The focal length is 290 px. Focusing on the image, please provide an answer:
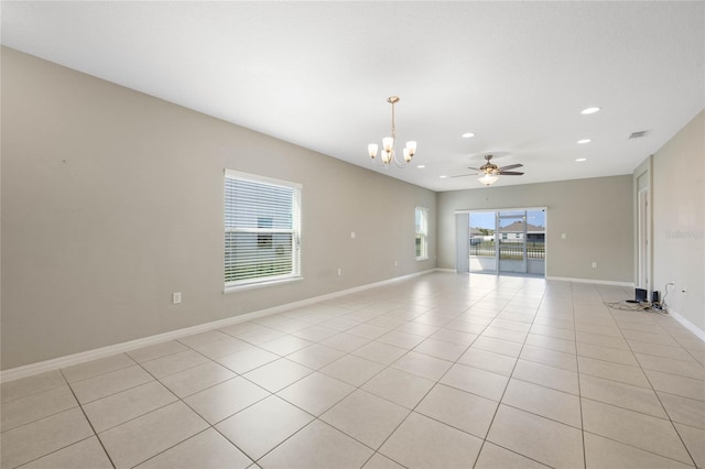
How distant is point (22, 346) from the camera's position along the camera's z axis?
243cm

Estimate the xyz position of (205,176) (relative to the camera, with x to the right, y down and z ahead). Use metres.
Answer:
(-1.86, -0.73, 3.65)

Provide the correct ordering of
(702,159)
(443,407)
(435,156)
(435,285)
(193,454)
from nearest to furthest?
1. (193,454)
2. (443,407)
3. (702,159)
4. (435,156)
5. (435,285)

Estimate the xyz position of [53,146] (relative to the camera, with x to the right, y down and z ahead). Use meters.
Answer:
(-2.69, -0.79, 2.59)

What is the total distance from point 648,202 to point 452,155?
11.7 feet

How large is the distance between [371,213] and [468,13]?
477 cm

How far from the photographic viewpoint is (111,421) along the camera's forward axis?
1895 mm

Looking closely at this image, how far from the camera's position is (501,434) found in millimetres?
1769

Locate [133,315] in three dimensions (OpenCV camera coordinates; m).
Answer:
(-2.30, 0.85, 3.04)

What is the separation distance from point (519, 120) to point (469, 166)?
96.2 inches

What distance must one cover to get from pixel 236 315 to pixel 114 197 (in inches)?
78.5

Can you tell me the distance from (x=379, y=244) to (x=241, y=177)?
373cm

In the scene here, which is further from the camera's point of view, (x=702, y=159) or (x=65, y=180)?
(x=702, y=159)

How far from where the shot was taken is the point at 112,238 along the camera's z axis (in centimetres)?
291

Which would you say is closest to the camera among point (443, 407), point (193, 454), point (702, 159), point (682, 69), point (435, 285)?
point (193, 454)

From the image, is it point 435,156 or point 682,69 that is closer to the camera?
point 682,69

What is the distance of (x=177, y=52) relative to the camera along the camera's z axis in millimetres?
2412

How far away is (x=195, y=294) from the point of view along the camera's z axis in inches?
140

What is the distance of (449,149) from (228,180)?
359 centimetres

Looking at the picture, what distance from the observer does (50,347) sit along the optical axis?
2566mm

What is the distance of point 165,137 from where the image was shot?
3295mm

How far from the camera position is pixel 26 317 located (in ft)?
8.05

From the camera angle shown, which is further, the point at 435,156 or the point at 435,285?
the point at 435,285
